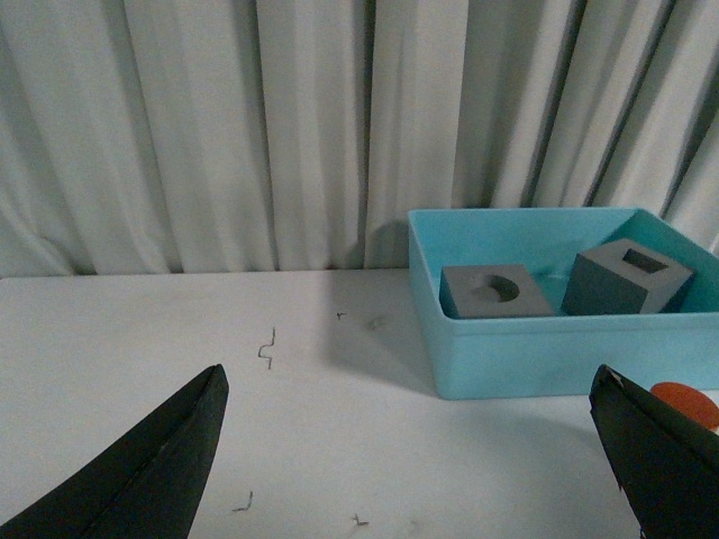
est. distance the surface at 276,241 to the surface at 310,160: 13.2 centimetres
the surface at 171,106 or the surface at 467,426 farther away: The surface at 171,106
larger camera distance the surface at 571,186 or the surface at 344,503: The surface at 571,186
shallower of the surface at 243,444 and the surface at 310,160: The surface at 243,444
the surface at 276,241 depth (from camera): 61.7 centimetres
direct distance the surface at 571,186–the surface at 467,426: 35.2 centimetres
